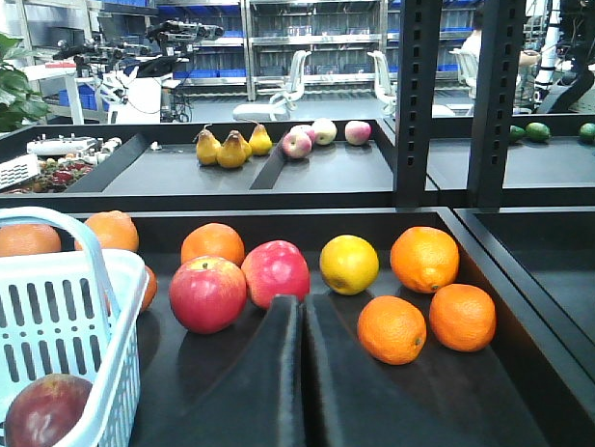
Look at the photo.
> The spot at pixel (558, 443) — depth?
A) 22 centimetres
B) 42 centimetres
B
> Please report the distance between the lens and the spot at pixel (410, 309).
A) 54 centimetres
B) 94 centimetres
A
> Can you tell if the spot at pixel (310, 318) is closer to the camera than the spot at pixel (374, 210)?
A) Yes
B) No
A
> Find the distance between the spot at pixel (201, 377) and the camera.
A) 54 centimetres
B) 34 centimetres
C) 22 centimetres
A
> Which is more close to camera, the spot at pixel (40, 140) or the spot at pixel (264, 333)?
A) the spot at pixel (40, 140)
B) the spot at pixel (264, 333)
B
